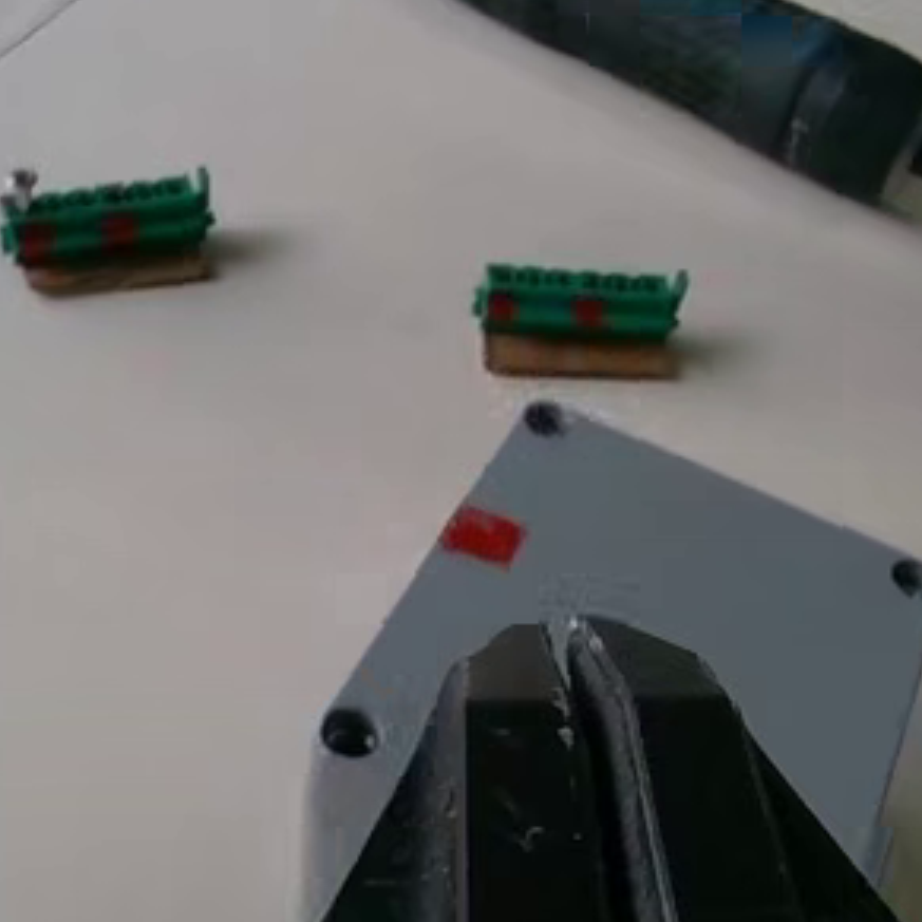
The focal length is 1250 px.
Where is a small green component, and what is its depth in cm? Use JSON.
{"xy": [524, 302], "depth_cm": 28.3}
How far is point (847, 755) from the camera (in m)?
0.17
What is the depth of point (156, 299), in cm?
29.0
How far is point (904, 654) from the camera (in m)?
0.18
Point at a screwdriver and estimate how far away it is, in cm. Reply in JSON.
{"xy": [806, 90], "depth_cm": 32.5}
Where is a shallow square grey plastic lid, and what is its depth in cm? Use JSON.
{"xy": [806, 613], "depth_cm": 18.4}
